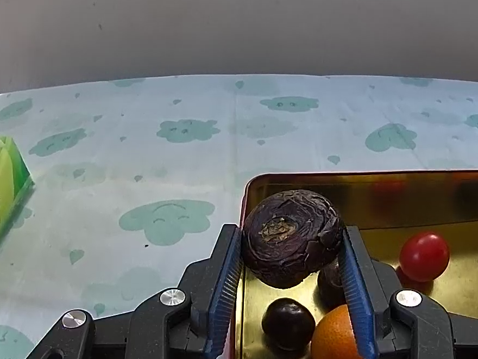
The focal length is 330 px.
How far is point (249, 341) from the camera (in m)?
0.15
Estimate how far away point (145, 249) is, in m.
0.20
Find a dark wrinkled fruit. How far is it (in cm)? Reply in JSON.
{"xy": [291, 236], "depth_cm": 10.9}
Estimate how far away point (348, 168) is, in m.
0.28
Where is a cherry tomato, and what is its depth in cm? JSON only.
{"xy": [424, 255], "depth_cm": 17.2}
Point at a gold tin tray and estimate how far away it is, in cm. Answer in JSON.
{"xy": [382, 214], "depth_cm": 21.2}
